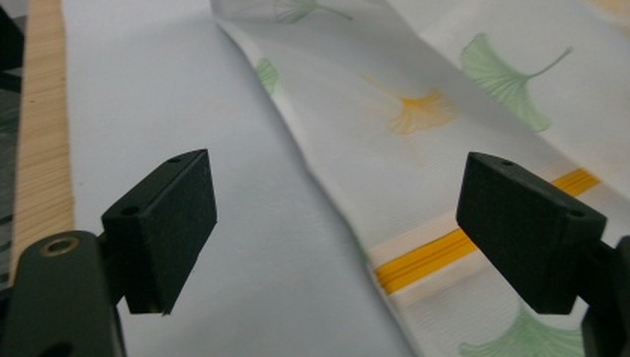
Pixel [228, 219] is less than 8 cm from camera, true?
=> No
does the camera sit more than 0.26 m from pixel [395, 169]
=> No
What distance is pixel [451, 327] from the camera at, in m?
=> 0.132 m from the camera.
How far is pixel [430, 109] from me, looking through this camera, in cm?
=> It's about 20.5 cm away.
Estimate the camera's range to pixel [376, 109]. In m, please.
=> Estimated at 0.205 m.
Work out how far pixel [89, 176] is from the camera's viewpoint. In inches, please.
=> That's 6.8 in.
